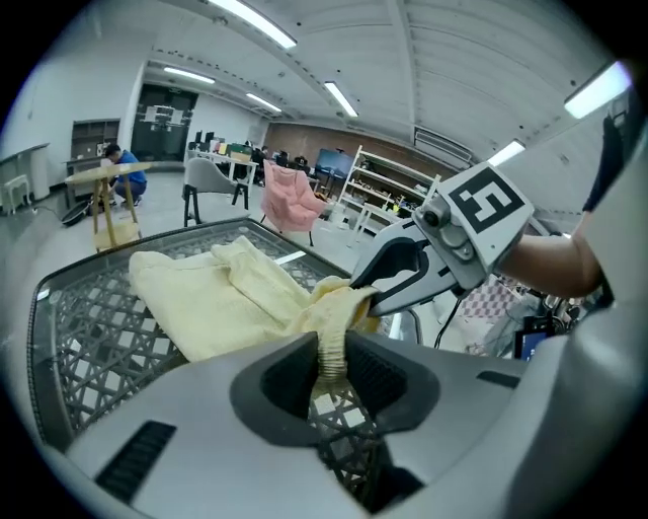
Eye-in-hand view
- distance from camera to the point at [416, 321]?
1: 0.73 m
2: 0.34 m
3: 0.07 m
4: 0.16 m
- 2
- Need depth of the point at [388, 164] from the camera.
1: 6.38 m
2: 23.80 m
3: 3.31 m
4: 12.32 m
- 3
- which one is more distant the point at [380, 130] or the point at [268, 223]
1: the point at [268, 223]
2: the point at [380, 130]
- 2
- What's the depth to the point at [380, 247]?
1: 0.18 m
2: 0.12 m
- 1
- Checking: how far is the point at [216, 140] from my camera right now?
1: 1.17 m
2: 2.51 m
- 2
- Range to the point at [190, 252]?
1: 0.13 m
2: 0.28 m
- 2
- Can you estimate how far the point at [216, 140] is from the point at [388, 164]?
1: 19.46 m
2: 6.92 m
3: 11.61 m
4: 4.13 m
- 4
